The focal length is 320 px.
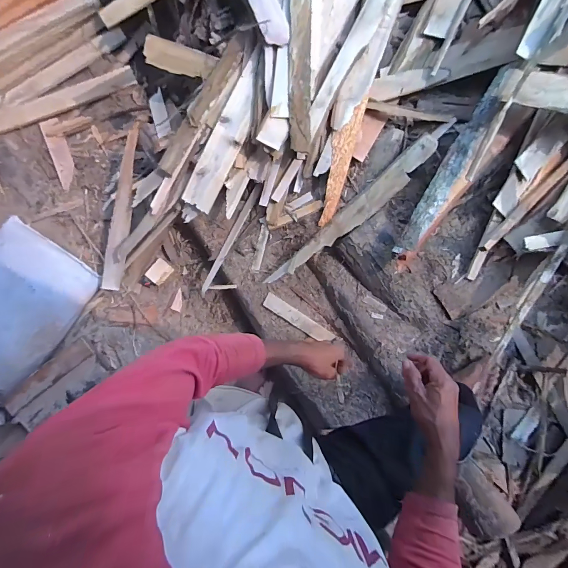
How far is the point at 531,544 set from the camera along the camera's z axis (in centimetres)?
100.3

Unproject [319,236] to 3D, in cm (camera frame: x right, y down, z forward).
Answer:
(12.8, -17.1, 115.3)

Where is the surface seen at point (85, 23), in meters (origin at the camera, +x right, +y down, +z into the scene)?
(-1.003, -1.317, 1.626)

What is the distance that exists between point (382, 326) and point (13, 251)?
1.652m

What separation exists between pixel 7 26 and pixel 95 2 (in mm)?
427

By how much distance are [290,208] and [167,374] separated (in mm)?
966

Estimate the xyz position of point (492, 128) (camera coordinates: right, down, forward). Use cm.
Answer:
(59.5, -44.5, 91.7)

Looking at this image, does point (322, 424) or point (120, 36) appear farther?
point (120, 36)

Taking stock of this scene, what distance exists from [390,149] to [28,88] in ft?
6.146

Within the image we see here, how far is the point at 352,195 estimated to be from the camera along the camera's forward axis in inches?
45.01

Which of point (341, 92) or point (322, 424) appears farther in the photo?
point (322, 424)

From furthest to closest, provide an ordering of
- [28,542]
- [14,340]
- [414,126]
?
[14,340] → [414,126] → [28,542]

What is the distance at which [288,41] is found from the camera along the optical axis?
1.056m

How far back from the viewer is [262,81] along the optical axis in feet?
3.674

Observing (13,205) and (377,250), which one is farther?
(13,205)

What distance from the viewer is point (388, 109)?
1.096 metres

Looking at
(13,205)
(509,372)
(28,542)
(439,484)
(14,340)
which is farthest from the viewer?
(13,205)

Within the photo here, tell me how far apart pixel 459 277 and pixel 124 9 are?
1.574 meters

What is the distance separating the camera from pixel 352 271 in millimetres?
1126

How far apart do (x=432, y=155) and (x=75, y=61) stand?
188.6cm

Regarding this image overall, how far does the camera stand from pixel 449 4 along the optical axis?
1046 mm

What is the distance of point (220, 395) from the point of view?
66.3 cm

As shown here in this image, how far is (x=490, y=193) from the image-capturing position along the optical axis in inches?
39.68
